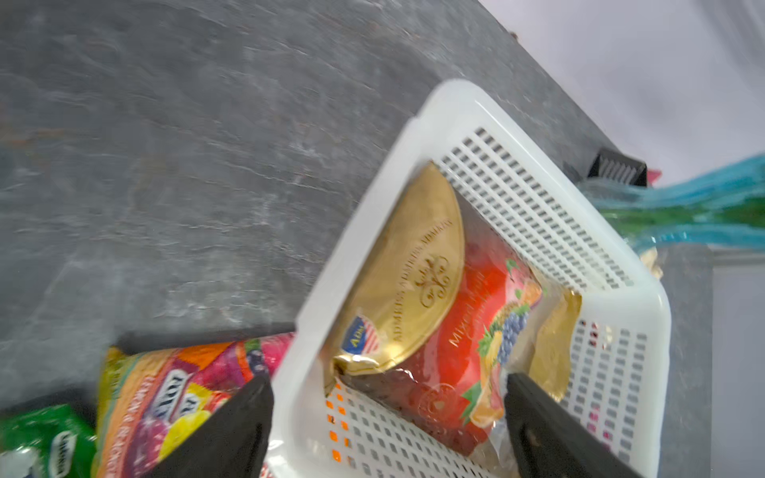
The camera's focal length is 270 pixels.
Question: left or right of the gripper, the red-gold candy bag at (435,323)?
Answer: right

Question: How much more forward travel do the fingers need to be level with the red-gold candy bag at (435,323)? A rough figure will do.
Answer: 99 mm

